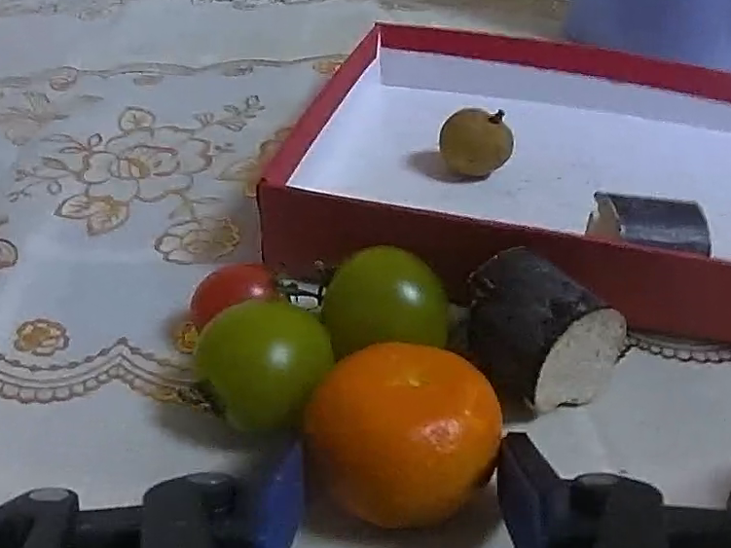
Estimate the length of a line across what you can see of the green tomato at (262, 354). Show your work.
True size ≈ 3.3 cm
Endpoints: (225, 419), (292, 304)
Size in the image = √((292 - 225)² + (419 - 304)²) = 133 px
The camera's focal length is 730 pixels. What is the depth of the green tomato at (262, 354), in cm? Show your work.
Distance from the camera = focal length · true size / size in the image = 730 · 3.3 / 133 = 18.1 cm
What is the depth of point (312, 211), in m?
0.222
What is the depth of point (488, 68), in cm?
37.3
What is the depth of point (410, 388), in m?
0.152
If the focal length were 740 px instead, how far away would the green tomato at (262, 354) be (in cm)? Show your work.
Distance from the camera = focal length · true size / size in the image = 740 · 3.3 / 133 = 18.4 cm
